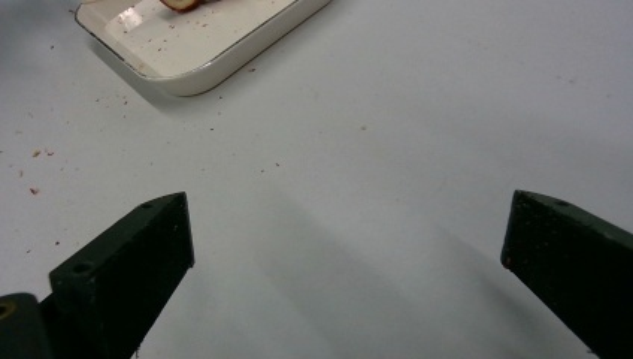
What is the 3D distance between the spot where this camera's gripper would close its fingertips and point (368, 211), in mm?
21

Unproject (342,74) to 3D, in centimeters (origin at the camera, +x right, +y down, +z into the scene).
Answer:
(1.4, -5.6, 17.4)

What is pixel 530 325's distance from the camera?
99mm

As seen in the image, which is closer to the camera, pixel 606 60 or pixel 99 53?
pixel 606 60

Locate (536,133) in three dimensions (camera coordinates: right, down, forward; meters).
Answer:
(0.093, -0.019, 0.135)

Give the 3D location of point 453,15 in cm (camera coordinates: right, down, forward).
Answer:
(7.9, -9.4, 18.6)

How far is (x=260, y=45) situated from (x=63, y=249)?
5.58 inches

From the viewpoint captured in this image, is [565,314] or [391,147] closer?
[565,314]

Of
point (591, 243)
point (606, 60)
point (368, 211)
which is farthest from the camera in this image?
point (606, 60)

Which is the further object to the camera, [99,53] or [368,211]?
[99,53]

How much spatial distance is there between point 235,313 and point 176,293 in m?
0.025

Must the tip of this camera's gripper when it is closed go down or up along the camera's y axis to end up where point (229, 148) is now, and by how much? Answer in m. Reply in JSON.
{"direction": "up", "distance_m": 0.021}

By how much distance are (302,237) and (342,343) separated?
0.132 feet

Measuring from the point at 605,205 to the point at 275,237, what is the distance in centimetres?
12.1

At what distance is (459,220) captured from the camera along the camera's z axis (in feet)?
0.395

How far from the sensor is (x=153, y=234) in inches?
2.92

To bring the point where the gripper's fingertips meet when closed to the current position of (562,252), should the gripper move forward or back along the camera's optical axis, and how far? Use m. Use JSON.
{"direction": "back", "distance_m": 0.044}

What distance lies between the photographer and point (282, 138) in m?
0.156

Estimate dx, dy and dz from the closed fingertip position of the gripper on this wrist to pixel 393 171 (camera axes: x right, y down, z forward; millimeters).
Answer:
(24, -10, 24)

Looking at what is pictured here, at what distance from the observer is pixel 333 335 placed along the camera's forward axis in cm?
10.6

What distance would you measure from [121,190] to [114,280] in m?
0.109

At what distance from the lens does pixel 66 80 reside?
215 mm

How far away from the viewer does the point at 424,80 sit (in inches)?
6.38

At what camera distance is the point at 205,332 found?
0.113 metres

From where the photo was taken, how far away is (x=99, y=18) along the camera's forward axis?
0.783ft

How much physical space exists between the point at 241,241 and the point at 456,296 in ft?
0.266

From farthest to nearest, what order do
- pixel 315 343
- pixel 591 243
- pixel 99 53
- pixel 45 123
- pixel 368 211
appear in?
pixel 99 53, pixel 45 123, pixel 368 211, pixel 315 343, pixel 591 243
